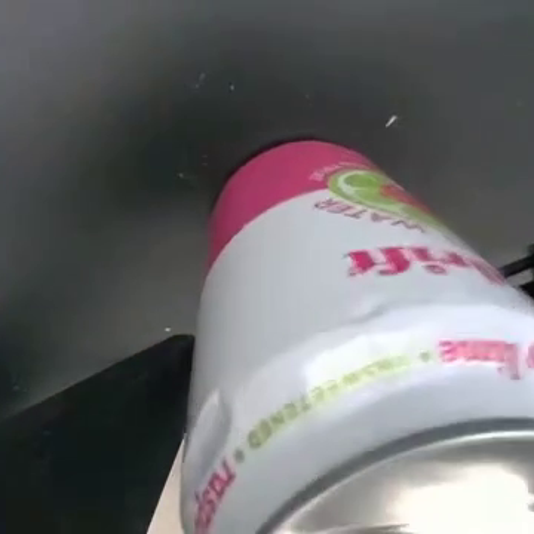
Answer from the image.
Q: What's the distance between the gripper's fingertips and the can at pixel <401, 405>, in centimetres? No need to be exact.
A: Something like 5 centimetres.
